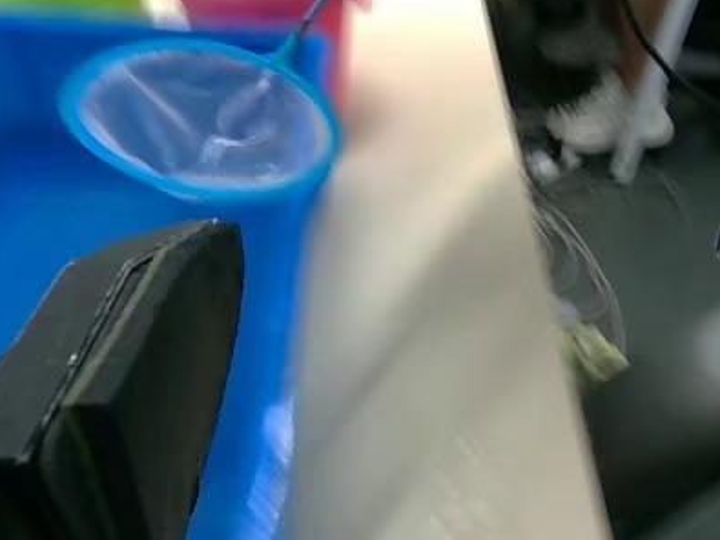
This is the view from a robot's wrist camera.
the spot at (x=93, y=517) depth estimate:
6.4 cm
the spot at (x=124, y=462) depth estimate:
6.3 cm
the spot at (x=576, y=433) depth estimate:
31.8 cm
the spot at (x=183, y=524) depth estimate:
7.7 cm
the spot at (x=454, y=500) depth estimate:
29.1 cm
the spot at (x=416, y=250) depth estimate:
41.2 cm
